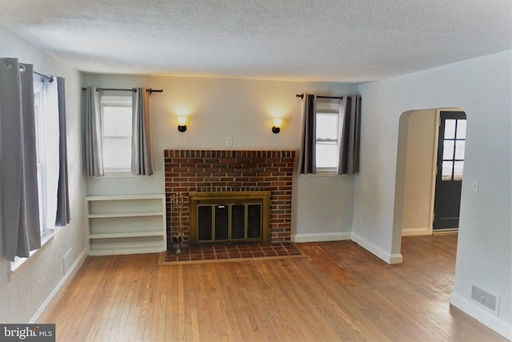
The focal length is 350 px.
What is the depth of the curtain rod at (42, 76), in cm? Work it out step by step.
Opposite edges: (33, 73), (54, 79)
Actual size ≈ 18.9 cm
Size in pixels = √((54 − 33)² + (79 − 73)²) = 22 px
Depth = focal length × actual size / size in pixels = 350 × 18.9 / 22 = 300.7 cm
